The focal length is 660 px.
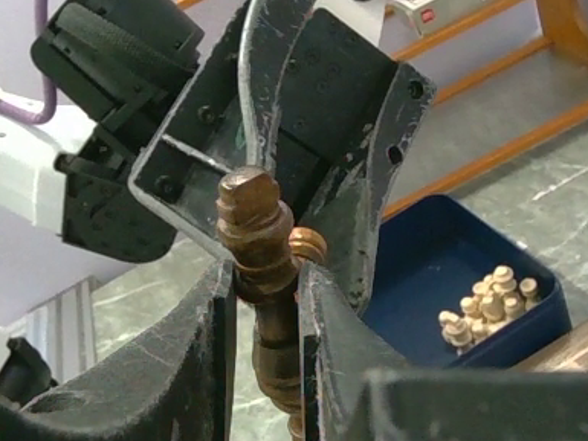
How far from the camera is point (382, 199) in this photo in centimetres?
23.4

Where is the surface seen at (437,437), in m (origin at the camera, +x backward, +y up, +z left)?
(-0.034, -0.011, -0.007)

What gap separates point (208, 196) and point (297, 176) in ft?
0.136

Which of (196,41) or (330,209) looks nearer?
(330,209)

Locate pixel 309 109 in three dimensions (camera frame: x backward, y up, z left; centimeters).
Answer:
(-25.8, 4.4, -0.6)

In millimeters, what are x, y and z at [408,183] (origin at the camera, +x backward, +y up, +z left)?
(-747, 42, -129)

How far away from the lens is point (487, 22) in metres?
0.820

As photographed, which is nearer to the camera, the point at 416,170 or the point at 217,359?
the point at 217,359

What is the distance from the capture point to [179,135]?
0.790 ft

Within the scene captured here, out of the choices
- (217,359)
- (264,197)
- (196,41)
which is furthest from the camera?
(196,41)

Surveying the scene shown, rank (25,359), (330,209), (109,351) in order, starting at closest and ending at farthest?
(330,209), (25,359), (109,351)

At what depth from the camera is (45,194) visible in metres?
0.364

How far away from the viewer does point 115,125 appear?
32.6cm

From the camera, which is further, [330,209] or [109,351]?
[109,351]

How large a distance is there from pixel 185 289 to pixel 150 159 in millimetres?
559

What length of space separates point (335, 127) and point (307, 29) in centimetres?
3.9

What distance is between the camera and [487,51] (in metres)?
0.844

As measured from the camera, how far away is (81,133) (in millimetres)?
368

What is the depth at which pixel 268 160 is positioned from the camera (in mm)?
209

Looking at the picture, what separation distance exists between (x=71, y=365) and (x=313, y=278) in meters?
0.693

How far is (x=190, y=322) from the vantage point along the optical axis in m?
0.107

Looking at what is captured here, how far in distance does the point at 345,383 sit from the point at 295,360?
71 mm

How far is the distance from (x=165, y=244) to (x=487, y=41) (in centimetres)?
61.7
